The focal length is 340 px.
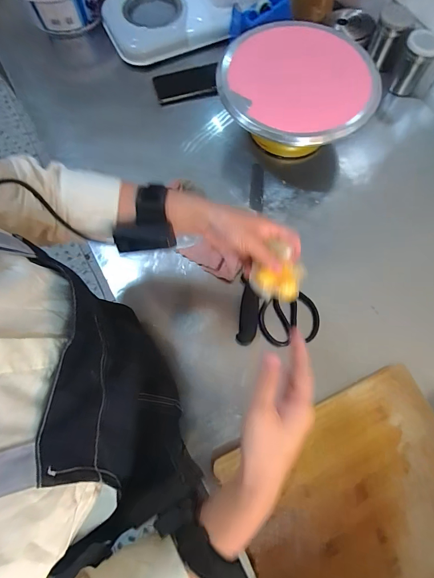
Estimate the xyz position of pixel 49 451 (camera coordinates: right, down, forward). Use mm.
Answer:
(-108, 105, 230)

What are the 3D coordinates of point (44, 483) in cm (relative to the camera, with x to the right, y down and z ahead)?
(-10.7, 12.1, 22.2)

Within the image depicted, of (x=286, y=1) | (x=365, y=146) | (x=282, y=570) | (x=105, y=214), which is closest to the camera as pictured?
(x=105, y=214)

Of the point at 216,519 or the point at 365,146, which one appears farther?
the point at 365,146

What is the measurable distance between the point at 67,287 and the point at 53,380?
8.6cm

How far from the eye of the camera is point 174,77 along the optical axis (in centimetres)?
74.7

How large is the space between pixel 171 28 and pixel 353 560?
1036 mm

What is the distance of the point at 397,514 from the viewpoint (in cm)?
47.8

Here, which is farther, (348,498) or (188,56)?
(188,56)

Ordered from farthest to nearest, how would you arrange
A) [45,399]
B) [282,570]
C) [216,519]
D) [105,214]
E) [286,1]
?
[286,1] → [282,570] → [105,214] → [216,519] → [45,399]

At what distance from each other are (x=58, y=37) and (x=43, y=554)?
99.7cm

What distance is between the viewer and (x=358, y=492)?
48.6 centimetres

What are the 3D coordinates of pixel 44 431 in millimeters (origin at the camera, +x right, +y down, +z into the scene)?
(-114, 94, 233)

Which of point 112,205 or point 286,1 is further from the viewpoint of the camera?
point 286,1

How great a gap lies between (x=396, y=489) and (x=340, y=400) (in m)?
0.137

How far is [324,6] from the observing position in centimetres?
73.5

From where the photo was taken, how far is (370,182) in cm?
91.3

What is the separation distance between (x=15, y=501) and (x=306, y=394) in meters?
0.236

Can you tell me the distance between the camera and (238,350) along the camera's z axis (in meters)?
0.577

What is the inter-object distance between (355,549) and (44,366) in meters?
0.485

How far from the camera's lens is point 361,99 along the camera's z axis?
0.689 meters

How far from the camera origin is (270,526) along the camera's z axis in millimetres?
481

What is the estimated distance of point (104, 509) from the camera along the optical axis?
13.33 inches
